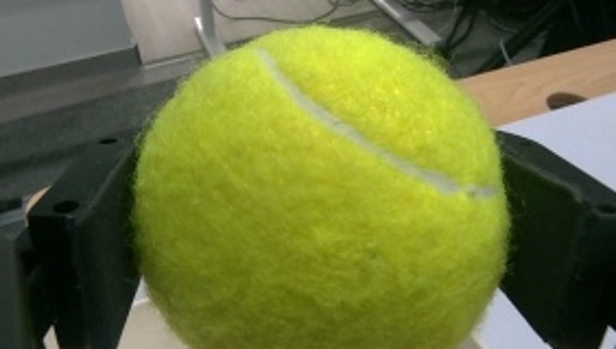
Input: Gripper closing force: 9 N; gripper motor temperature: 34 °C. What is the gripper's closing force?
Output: 9 N
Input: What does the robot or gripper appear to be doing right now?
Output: It seems to be gripping a tennis ball between its two black jaws.
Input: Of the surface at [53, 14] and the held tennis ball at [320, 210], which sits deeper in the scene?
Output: The surface at [53, 14].
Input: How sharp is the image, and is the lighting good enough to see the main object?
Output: The image is a little soft and grainy, but the lighting is good enough to see the main object clearly.
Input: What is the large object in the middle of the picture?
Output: A tennis ball
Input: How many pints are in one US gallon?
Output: 8 pints
